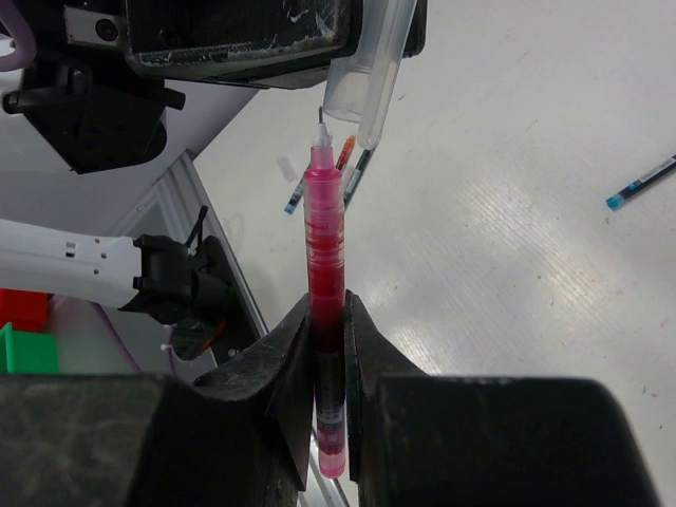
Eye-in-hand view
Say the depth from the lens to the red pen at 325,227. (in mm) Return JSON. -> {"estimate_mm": 99}
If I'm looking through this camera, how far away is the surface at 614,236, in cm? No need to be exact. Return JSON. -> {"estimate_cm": 36}
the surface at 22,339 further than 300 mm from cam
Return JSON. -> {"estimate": true}
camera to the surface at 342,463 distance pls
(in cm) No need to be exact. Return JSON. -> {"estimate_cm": 14}
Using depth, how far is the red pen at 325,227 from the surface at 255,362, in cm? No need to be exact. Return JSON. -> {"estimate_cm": 3}
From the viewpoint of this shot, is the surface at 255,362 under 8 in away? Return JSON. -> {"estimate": true}
